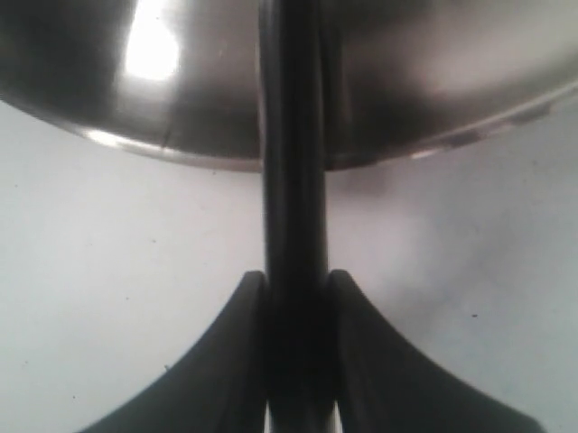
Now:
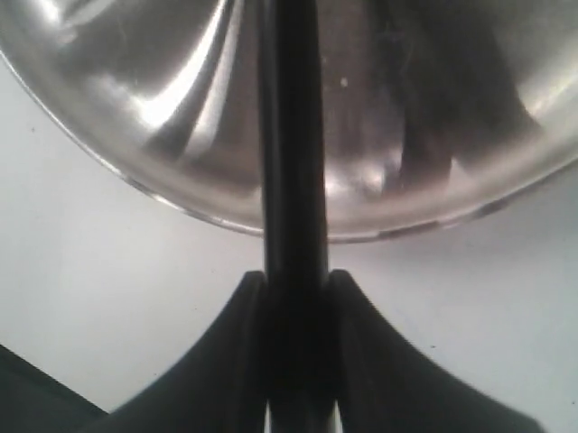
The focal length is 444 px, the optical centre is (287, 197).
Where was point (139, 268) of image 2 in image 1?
[39, 244]
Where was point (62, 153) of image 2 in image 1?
out of view
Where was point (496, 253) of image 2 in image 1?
[575, 164]
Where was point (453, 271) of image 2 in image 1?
[511, 199]
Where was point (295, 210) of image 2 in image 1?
moved
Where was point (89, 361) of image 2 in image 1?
out of view
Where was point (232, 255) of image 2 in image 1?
[181, 210]
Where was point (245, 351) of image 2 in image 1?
on the gripper
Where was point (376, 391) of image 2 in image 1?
on the gripper
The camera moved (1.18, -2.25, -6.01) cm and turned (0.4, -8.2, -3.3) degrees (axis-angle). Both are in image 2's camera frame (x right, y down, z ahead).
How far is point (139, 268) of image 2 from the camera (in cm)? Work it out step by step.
In image 1: (39, 244)
Lens distortion: small
With the camera's turn undone = (39, 244) rotated by (-0.4, 8.2, 3.3) degrees = (114, 232)
Parallax in y = 232 - 268 = -36 px
Pixels from centre = 232 - 197 = 35 px
Depth = (focal length * move down - pixels from centre * move ahead) / parallax = (444 * (-2.25) - 35 * (-6.01)) / (-36) = (-999 - (-210.35)) / (-36) = -788.65 / (-36) = 21.9 cm
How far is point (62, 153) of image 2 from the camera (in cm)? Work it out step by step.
In image 1: out of view, so can't triangulate
Depth ~ 20.7 cm
